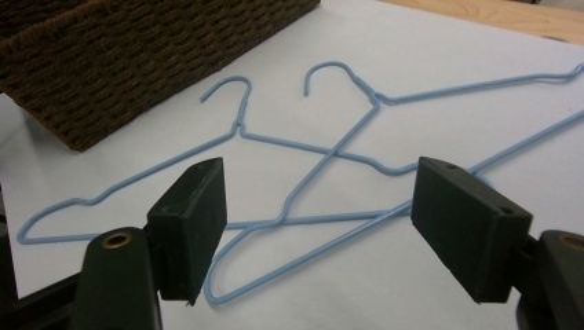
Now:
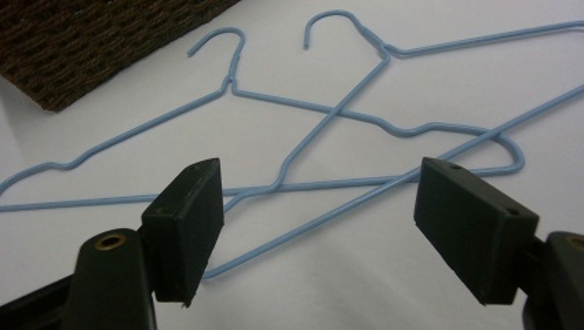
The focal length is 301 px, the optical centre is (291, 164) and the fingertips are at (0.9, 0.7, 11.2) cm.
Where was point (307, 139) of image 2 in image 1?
[308, 178]
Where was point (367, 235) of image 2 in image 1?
[361, 264]
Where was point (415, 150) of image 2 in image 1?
[403, 187]
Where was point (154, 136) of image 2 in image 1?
[170, 175]
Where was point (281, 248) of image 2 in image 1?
[286, 275]
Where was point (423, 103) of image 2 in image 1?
[409, 145]
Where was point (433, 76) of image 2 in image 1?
[418, 121]
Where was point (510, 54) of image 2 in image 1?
[485, 101]
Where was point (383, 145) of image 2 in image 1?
[375, 182]
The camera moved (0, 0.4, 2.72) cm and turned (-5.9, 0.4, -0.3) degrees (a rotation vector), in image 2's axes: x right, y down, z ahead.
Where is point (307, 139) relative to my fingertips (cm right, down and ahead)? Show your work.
Same point in image 1: (308, 178)
Lens distortion: small
Without the rotation = (308, 178) rotated by (5.9, -0.4, 0.3) degrees = (306, 147)
Shift in y = 147 - 139 = 8 px, too small to triangulate
Depth by eye: about 21.7 cm
Right of the camera = (x - centre x) * depth / focal length = (307 - 291) * 21.7 / 301 = 1.2 cm
Down from the camera = (y - centre y) * depth / focal length = (139 - 164) * 21.7 / 301 = -1.8 cm
From the fingertips = (right, down, depth) - fingertips = (1.2, -1.8, 21.7) - (0.9, 0.7, 11.2) = (0.3, -2.5, 10.5) cm
Between the fingers? no
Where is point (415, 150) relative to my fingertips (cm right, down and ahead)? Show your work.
Same point in image 1: (403, 187)
Lens distortion: small
Without the rotation = (403, 187) rotated by (5.9, -0.4, 0.3) degrees = (400, 157)
Shift in x = 400 - 415 = -15 px
Pixels from centre = 400 - 291 = 109 px
Depth = (focal length * move right - pixels from centre * move ahead) / shift = (301 * 0 - 109 * 2.72) / (-15) = (0 - 296.48) / (-15) = -296.48 / (-15) = 19.8 cm
Right of the camera = (x - centre x) * depth / focal length = (415 - 291) * 19.8 / 301 = 8.2 cm
Down from the camera = (y - centre y) * depth / focal length = (150 - 164) * 19.8 / 301 = -0.9 cm
From the fingertips = (right, down, depth) - fingertips = (8.2, -0.9, 19.8) - (0.9, 0.7, 11.2) = (7.3, -1.6, 8.6) cm
Between the fingers? no
